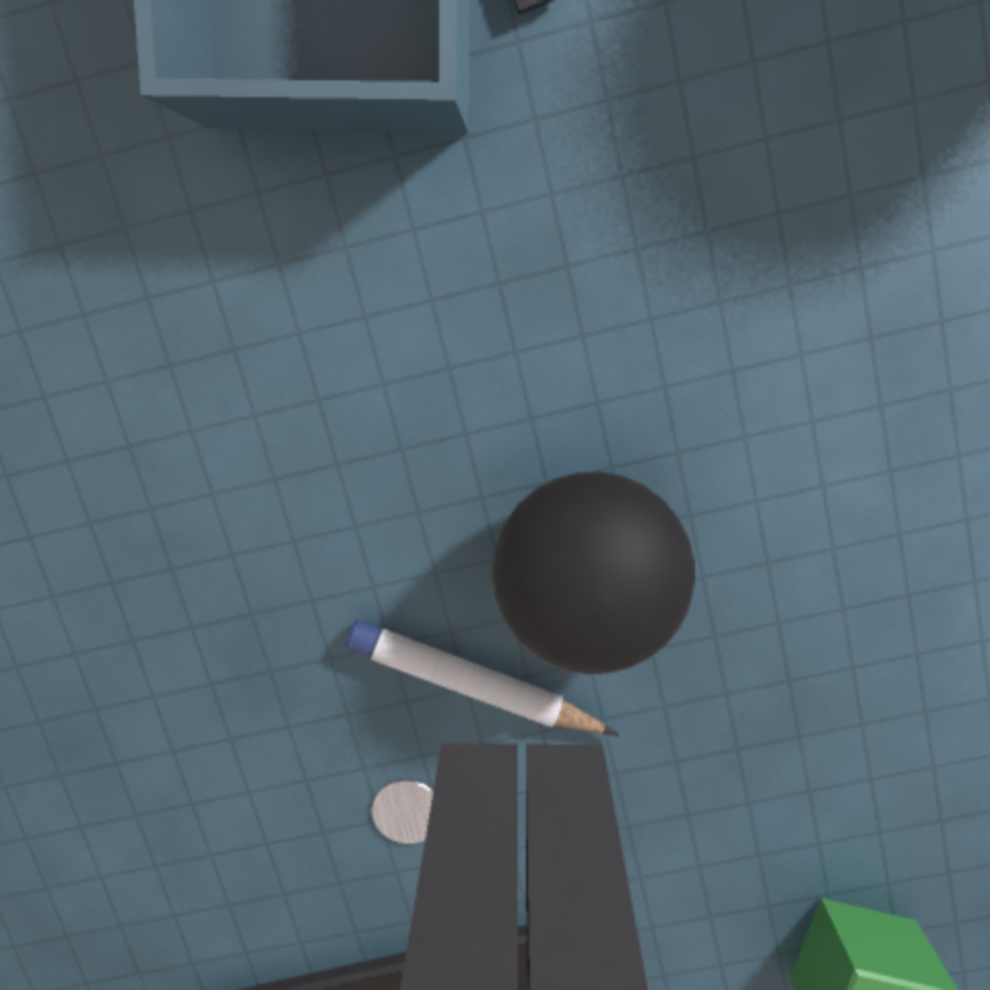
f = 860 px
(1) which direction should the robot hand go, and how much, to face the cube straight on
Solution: 11.1 cm to the right; 13.8 cm down
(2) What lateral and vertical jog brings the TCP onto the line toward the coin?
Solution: 3.9 cm to the left; 10.4 cm down
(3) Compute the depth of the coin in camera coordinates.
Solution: ~29.3 cm
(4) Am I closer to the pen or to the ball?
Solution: The ball
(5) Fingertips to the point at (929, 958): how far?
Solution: ~23.6 cm
